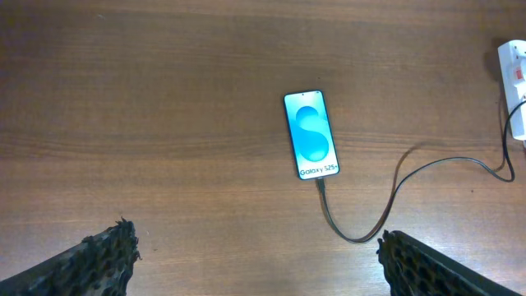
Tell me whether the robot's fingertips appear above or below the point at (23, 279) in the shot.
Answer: In the shot, the robot's fingertips are above the point at (23, 279).
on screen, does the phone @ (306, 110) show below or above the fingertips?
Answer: In the photo, the phone @ (306, 110) is above the fingertips.
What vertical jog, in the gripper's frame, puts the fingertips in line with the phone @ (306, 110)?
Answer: The TCP, moving up or down in the gripper's own frame to center on the phone @ (306, 110), needs to go 8.1 cm down.
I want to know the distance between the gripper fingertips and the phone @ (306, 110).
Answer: The straight-line distance between the gripper tips and the phone is 41.6 cm.
